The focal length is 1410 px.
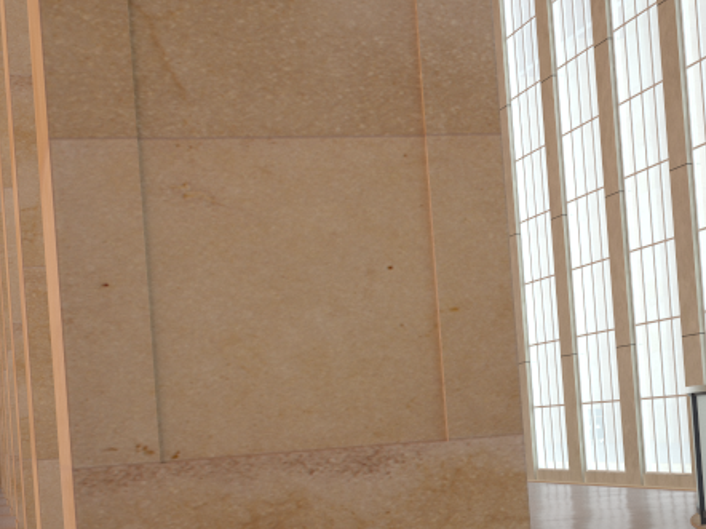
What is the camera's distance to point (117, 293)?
9.03 meters

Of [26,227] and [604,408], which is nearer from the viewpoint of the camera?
[26,227]

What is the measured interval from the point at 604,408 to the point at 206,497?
2568 centimetres

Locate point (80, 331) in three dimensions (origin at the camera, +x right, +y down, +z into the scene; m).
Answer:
(-1.70, 0.43, 8.95)

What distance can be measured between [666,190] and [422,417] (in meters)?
21.9

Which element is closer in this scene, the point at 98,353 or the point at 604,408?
the point at 98,353

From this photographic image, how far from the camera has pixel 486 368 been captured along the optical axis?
958cm

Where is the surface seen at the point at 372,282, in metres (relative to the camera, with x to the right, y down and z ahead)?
(0.14, 0.12, 9.49)

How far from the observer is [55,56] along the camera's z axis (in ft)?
30.0

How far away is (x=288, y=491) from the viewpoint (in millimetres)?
9138

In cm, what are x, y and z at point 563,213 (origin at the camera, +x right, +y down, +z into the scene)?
(525, -127, 3540)

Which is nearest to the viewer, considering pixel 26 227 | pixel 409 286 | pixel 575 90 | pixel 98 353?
pixel 98 353

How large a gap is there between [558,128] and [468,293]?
2665cm

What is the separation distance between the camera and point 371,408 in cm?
938

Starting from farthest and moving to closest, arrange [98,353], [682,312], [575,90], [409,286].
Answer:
1. [575,90]
2. [682,312]
3. [409,286]
4. [98,353]

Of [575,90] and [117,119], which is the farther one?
[575,90]

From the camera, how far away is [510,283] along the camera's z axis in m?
9.71

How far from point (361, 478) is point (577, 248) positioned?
2631 centimetres

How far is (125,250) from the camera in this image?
9082 mm

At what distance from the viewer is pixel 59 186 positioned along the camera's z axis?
29.6ft

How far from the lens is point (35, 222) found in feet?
50.8

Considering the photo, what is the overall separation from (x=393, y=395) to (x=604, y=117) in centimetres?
2448

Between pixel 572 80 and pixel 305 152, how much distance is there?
86.5 feet
